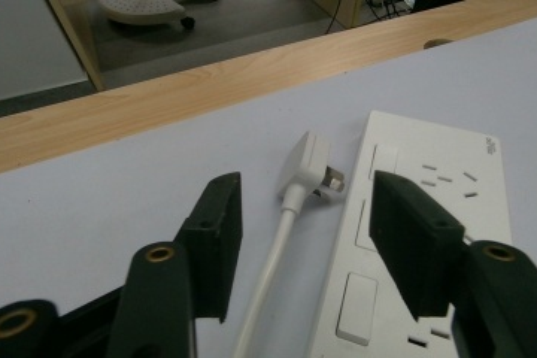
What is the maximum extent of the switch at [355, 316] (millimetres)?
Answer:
29 mm.
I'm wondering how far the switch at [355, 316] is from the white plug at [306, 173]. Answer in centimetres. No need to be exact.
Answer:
8 cm.
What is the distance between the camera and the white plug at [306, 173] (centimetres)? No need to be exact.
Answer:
18 cm.
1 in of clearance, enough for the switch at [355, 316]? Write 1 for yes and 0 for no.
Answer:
1
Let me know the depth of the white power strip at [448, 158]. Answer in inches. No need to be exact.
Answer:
8 in.
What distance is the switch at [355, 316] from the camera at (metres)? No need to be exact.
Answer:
0.14 m.
